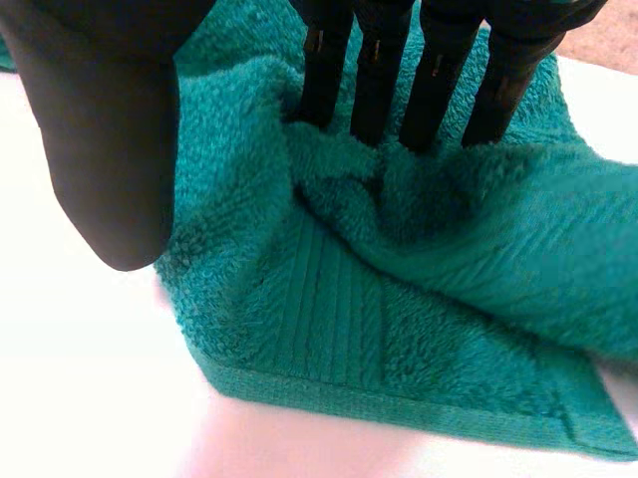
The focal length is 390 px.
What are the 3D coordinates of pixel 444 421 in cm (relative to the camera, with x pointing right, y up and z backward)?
(3.4, -5.0, -10.4)

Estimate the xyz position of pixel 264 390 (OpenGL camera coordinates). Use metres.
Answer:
(-0.014, -0.042, -0.105)

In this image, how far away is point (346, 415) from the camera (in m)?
0.104

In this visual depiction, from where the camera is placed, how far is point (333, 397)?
0.342 feet

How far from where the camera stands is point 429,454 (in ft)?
0.332

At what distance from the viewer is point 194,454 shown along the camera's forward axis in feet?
0.316

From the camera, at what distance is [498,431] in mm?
104

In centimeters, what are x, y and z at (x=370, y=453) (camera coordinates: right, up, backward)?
(1.4, -5.6, -10.0)

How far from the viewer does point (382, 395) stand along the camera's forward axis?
0.342 feet

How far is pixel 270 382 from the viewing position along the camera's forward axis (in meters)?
0.105

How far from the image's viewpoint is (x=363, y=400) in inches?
4.10

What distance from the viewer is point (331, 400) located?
0.104 metres
